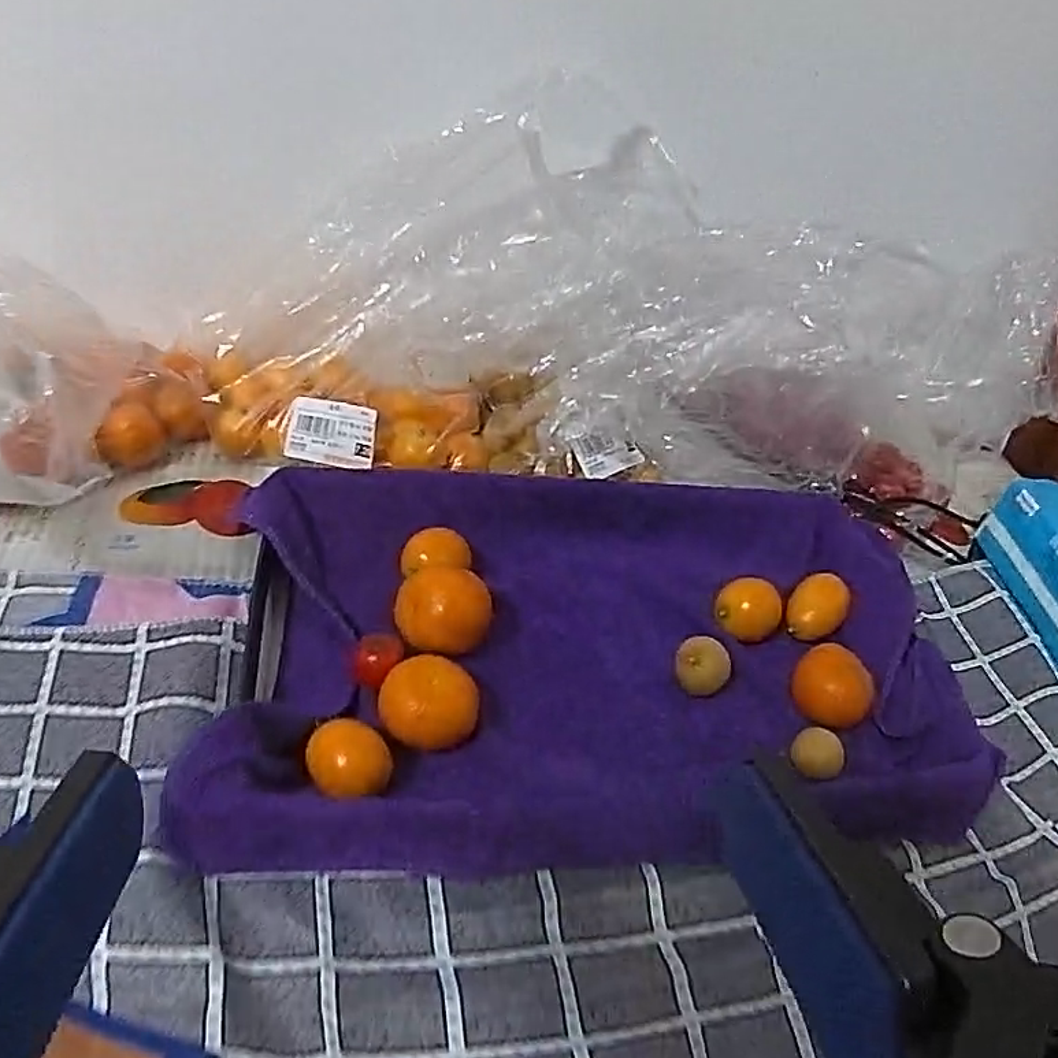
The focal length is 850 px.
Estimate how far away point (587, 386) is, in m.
0.473
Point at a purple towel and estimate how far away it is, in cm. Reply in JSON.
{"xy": [587, 763], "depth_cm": 34.6}
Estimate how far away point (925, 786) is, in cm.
30.8
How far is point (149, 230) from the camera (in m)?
0.497
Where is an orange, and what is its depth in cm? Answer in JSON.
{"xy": [429, 701], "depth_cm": 33.2}
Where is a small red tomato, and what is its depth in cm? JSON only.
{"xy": [375, 652], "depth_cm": 35.9}
